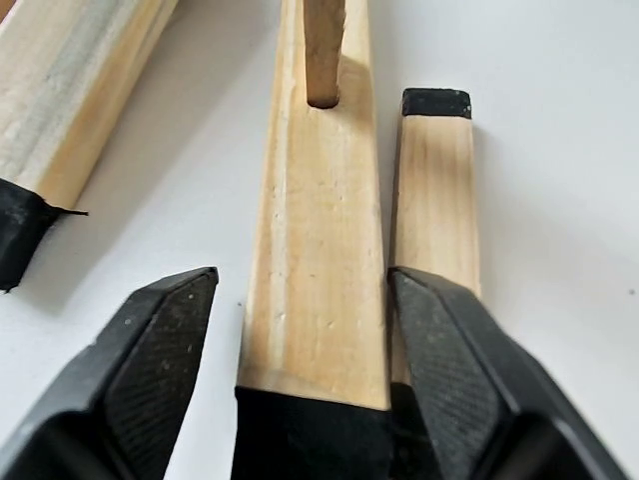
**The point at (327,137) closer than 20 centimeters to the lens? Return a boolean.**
True

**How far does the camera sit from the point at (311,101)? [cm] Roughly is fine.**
11 centimeters.

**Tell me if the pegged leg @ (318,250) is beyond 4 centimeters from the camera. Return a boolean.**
True

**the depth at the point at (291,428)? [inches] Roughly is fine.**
Estimated at 3 inches.

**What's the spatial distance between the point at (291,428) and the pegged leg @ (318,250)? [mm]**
The distance is about 50 millimeters.

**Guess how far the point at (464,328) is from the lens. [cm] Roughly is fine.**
Its depth is about 6 centimeters.

